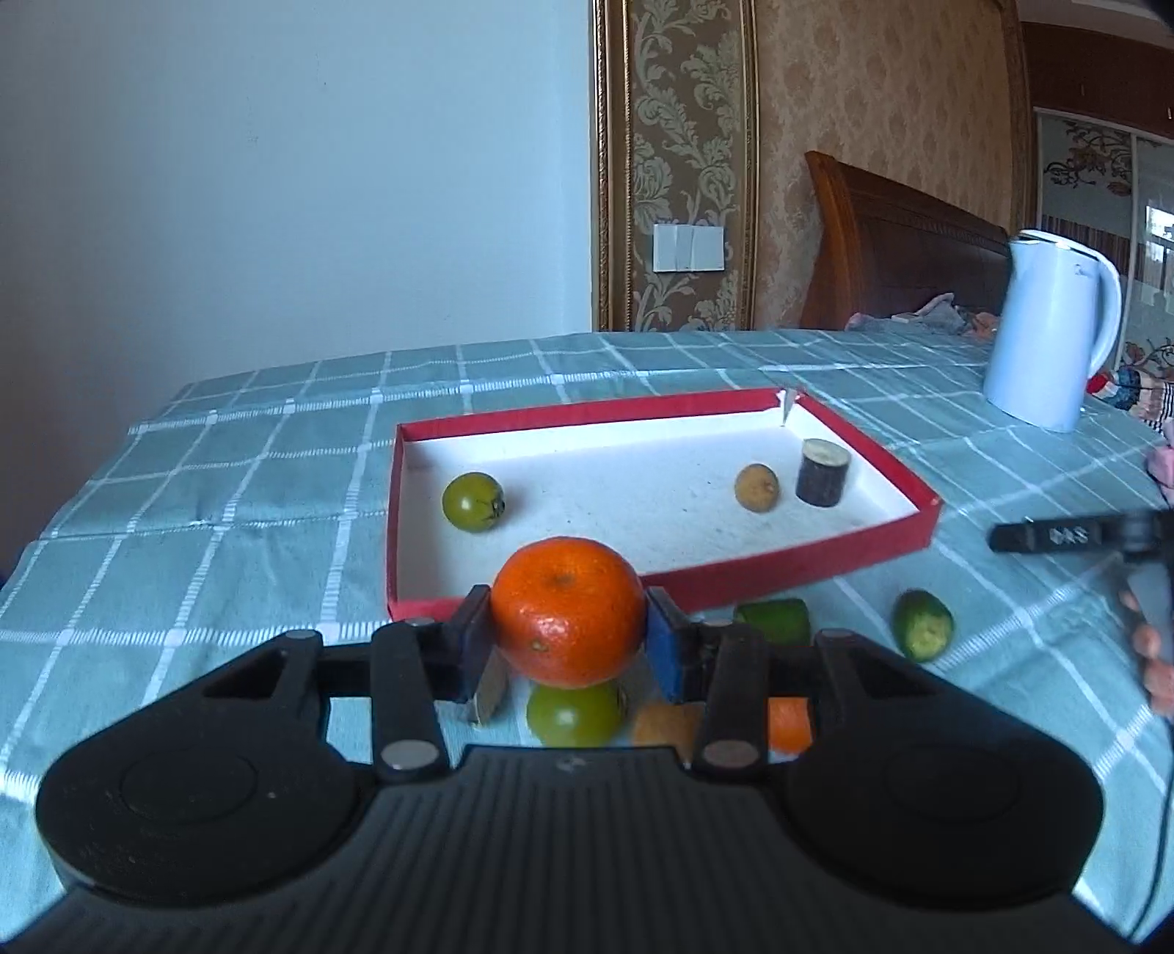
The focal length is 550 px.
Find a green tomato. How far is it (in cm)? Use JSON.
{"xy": [475, 498], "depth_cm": 29.6}
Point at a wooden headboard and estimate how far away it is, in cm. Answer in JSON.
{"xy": [899, 246], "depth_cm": 124.5}
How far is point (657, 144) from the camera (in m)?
0.844
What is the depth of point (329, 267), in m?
0.759
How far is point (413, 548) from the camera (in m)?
0.294
